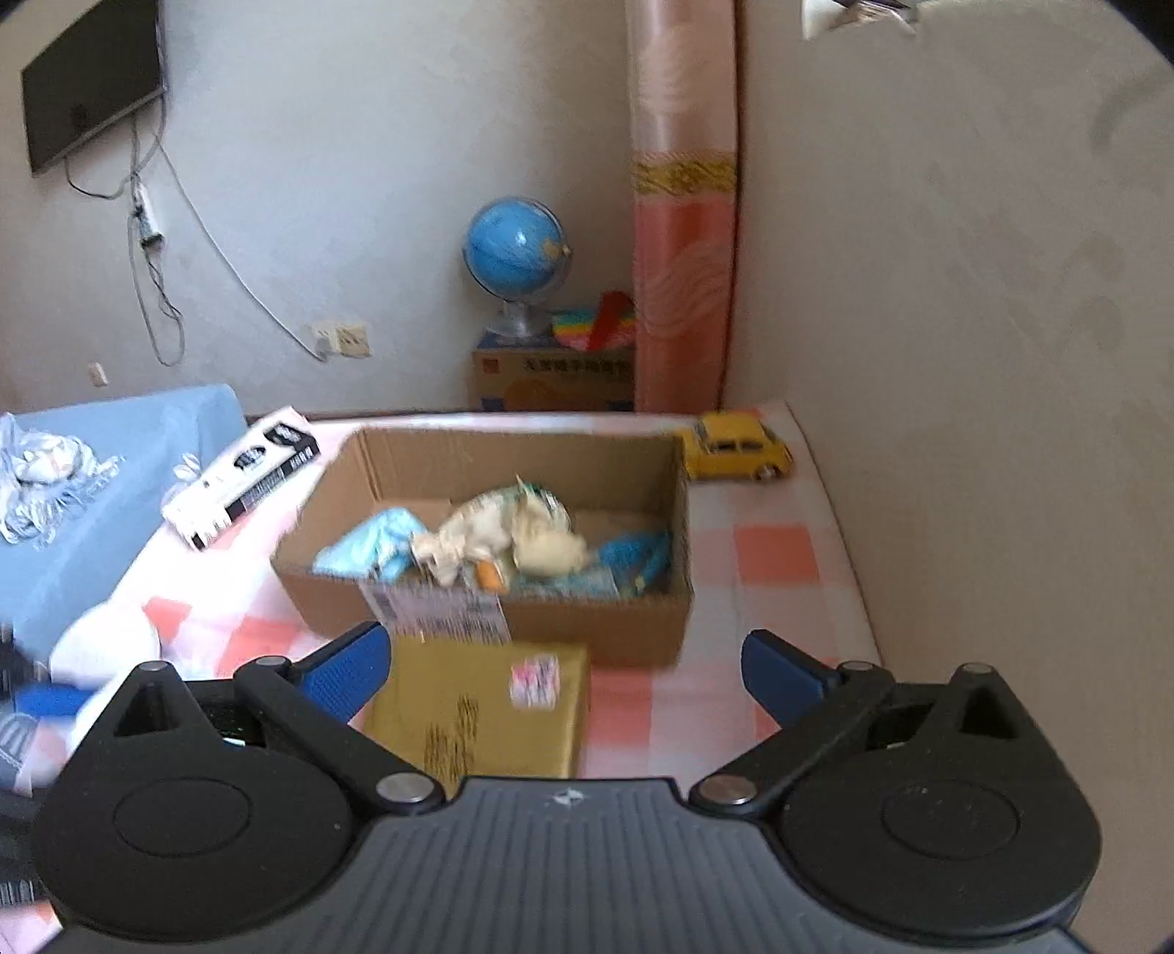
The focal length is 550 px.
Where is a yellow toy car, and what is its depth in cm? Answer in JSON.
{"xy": [723, 445], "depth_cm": 40.3}
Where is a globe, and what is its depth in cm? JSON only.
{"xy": [515, 243], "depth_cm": 94.0}
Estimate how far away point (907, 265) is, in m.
0.25
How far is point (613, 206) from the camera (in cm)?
105.6
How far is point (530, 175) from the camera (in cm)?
102.5
